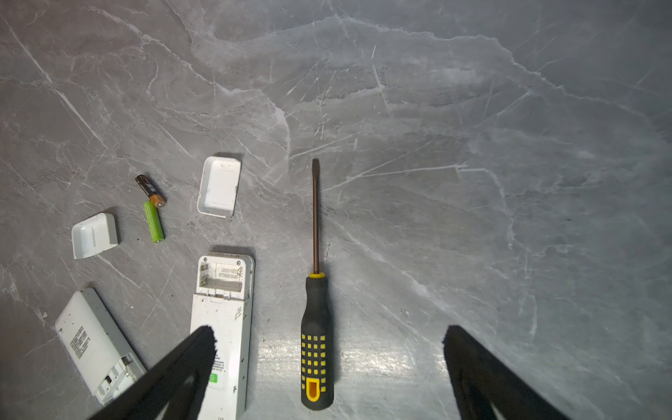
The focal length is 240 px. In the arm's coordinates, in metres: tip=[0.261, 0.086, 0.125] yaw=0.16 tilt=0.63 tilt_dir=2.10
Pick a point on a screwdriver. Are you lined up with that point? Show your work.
Screwdriver: at (315, 338)
Spot straight below the gripper: (359, 280)
Gap right in the picture ≈ -0.031 m
Gap up in the picture ≈ -0.037 m
Picture right, in the arm's axes = (cos(yaw), sin(yaw)) = (cos(0.16), sin(0.16)) = (0.987, 0.159)
Picture up, in the arm's axes = (-sin(yaw), cos(yaw)) = (-0.159, 0.987)
Move = gap right × picture right + gap up × picture up = -0.031 × (0.987, 0.159) + (-0.037) × (-0.159, 0.987) = (-0.025, -0.041) m
New position = tip + move = (0.261, 0.086) + (-0.025, -0.041) = (0.236, 0.045) m
Length of the move = √((-0.025)² + (-0.041)²) = 0.048 m
Lined up (within 0.02 m)? 0.048 ≥ 0.02, so no
